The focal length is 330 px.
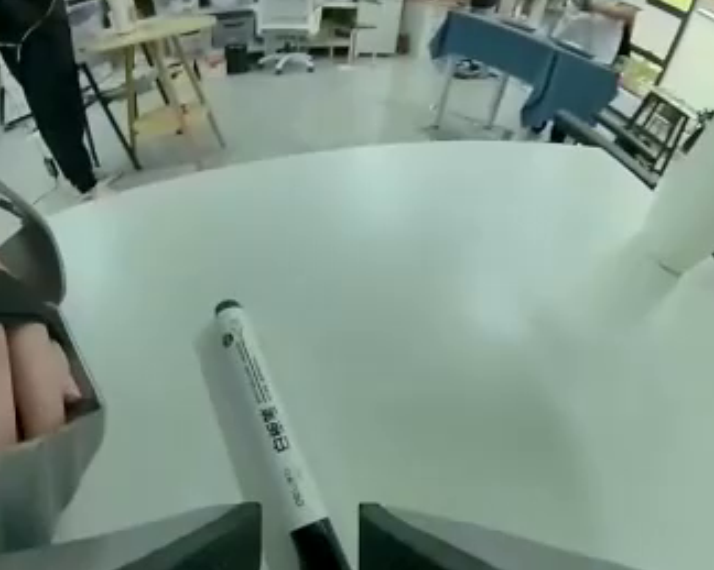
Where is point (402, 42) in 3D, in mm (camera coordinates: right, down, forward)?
(567, -2757, 3519)

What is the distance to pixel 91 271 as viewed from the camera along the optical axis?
0.17 metres

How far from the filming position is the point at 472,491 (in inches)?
4.84

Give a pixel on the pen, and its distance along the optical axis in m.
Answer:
(269, 432), 0.120 m

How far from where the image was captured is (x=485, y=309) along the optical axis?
192 mm

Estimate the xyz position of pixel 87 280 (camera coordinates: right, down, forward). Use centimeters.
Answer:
(-16.1, -0.9, 16.4)

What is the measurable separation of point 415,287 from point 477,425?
84 mm

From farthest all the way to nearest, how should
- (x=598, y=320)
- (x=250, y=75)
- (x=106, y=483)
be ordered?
(x=250, y=75), (x=598, y=320), (x=106, y=483)

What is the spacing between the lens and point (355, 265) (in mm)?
199

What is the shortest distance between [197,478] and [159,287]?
10.9cm

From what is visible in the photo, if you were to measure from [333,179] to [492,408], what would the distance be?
0.638 feet

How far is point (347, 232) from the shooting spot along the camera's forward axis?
0.22 meters

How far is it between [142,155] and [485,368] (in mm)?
2295

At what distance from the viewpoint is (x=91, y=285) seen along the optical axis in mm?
163

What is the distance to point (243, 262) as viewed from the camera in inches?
7.41

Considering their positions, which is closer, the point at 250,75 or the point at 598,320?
the point at 598,320

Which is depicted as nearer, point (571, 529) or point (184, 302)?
point (571, 529)

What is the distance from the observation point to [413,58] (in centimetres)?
364.0
